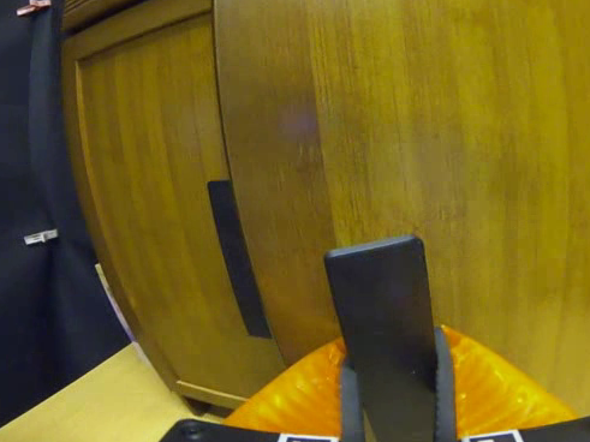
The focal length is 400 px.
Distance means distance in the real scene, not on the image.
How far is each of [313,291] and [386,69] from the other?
99 mm

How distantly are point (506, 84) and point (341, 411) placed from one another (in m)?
0.15

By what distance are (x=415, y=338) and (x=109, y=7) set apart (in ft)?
1.26

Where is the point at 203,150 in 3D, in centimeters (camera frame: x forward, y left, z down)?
(29.6, 7.4, -6.0)

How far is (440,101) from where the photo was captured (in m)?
0.14

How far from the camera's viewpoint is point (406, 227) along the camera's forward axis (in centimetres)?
15.1

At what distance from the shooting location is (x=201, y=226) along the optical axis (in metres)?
0.33

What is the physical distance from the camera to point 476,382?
98 mm

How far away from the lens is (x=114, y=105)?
1.049ft

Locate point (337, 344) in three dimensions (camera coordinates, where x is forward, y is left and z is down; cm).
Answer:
(13.8, -1.3, 5.3)

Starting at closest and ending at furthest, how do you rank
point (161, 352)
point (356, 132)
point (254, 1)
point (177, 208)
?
1. point (254, 1)
2. point (356, 132)
3. point (177, 208)
4. point (161, 352)

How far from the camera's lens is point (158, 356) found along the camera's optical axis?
1.516ft

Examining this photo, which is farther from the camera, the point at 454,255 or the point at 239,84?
the point at 454,255

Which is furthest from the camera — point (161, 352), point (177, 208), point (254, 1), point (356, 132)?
point (161, 352)

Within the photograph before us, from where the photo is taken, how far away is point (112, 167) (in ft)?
1.14

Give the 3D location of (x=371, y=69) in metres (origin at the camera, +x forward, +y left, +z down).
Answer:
(0.130, -0.027, -0.064)

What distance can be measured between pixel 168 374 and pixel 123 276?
181mm

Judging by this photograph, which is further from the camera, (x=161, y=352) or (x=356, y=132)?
(x=161, y=352)

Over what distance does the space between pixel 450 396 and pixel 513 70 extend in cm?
14.7

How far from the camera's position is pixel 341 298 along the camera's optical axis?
0.376 feet

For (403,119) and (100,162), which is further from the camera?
(100,162)

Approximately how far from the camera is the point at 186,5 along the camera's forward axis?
0.26 meters

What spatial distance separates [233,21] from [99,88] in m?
0.28
